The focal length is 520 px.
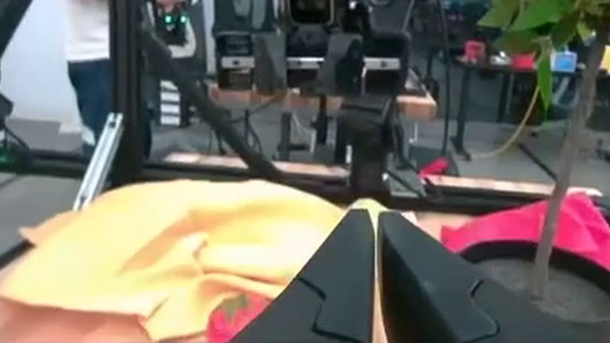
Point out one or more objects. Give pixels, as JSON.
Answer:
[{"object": "red toy", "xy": [240, 316]}]

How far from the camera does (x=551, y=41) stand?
0.292m

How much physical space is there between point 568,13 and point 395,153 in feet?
1.670

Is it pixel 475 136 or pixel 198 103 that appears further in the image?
pixel 475 136

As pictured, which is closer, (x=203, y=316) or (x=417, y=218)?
(x=203, y=316)

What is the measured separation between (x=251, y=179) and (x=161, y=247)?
0.294 meters

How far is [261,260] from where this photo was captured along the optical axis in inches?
21.40

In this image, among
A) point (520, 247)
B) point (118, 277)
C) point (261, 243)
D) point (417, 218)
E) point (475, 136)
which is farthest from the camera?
point (475, 136)

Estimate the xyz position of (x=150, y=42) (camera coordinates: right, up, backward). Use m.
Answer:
(-0.220, 0.185, -0.756)

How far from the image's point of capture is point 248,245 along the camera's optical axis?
59.7 centimetres

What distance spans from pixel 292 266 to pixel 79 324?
0.193 m

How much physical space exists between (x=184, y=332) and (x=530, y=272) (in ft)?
0.940

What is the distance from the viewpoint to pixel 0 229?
105.01 inches

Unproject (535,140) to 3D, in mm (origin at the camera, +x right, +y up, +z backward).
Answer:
(2192, 291, -4867)

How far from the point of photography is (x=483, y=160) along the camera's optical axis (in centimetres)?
433.1

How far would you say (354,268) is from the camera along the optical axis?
79 millimetres

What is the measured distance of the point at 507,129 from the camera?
497.4cm

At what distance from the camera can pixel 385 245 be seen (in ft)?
0.296
